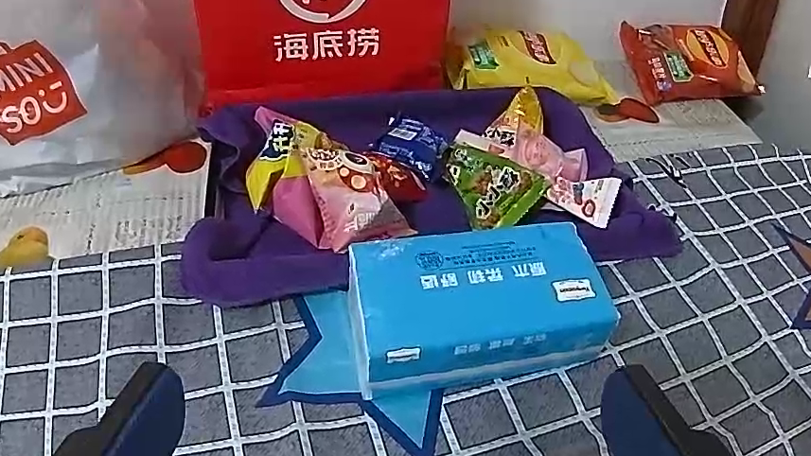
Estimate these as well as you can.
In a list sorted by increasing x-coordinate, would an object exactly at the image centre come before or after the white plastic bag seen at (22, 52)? After
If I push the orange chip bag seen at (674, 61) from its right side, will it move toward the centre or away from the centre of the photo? Toward the centre
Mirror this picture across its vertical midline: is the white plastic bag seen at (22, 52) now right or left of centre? Right
